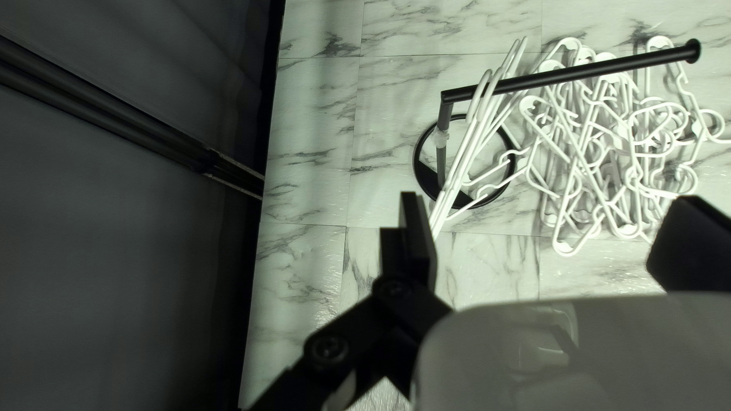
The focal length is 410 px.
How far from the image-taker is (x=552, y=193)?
642 millimetres

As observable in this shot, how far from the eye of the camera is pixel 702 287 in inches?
5.05

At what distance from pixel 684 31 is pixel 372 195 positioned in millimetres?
550

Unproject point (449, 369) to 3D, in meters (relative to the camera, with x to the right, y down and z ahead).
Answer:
(0.015, 0.027, 0.073)

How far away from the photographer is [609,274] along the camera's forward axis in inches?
24.22

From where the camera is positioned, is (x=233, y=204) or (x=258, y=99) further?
(x=258, y=99)

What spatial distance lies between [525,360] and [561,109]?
66.1 centimetres

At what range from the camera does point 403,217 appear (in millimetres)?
132

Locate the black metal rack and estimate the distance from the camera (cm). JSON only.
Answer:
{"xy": [579, 73], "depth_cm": 33.6}

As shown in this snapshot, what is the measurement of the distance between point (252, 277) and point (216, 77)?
37.7 cm

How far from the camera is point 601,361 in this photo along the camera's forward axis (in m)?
0.071

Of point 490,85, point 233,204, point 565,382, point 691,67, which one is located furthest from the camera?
point 233,204

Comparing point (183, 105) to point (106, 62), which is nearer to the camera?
point (106, 62)

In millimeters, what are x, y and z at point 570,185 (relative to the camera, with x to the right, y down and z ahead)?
(308, -47, 629)

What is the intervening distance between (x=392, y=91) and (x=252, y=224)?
0.417 meters

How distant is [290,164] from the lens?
2.429ft

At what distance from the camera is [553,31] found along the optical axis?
2.272 ft

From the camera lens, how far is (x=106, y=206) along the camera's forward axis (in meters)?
0.553
